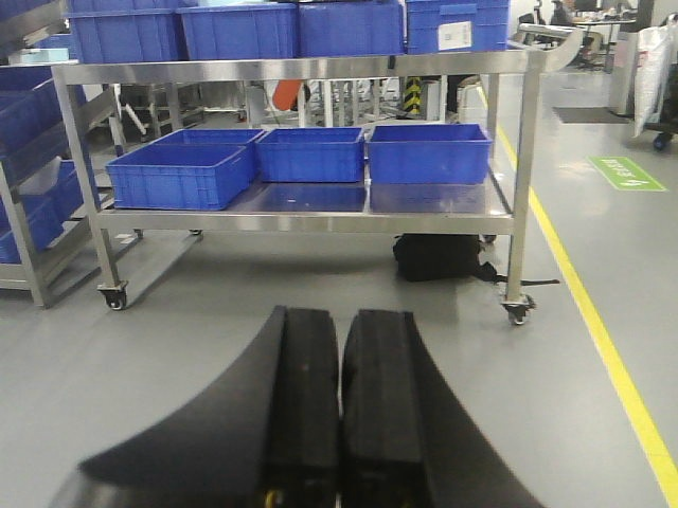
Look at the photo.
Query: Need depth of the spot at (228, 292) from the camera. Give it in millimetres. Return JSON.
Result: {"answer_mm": 2009}
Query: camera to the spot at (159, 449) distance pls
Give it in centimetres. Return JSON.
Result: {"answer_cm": 6.3}
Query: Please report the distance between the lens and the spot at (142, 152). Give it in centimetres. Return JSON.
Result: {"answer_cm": 200.4}
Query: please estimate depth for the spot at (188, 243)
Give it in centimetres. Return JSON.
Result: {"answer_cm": 243.5}
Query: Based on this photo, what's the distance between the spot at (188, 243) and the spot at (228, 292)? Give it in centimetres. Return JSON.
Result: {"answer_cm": 53.2}
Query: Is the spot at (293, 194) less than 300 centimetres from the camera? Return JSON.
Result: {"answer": true}
